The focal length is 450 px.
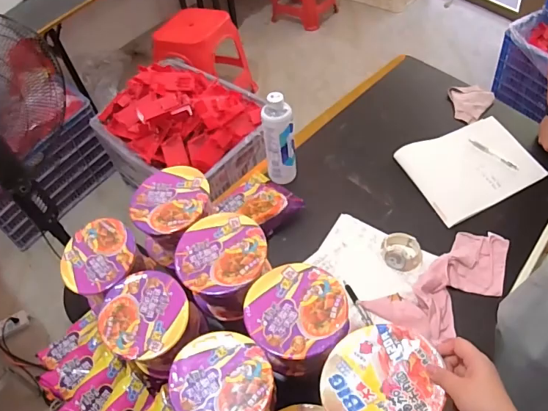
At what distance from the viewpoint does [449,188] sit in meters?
0.88

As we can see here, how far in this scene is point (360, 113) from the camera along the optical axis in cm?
104.0

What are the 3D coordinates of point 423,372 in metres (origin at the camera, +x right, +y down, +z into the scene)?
(0.169, 0.190, 0.467)

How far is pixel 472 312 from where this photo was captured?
2.441ft

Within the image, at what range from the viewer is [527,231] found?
2.630ft

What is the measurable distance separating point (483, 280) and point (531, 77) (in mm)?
1457

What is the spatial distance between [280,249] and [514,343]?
47.0cm

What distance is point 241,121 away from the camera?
1528 mm

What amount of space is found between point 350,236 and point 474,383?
0.45 m

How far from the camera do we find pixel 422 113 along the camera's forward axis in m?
1.02

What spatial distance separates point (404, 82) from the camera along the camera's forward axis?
109.3cm

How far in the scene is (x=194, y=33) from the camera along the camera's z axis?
181.6 cm

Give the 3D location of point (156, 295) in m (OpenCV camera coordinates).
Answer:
(-0.163, 0.121, 0.594)

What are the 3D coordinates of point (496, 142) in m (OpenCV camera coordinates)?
(0.508, -0.152, 0.940)

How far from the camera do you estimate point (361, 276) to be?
78.7 cm
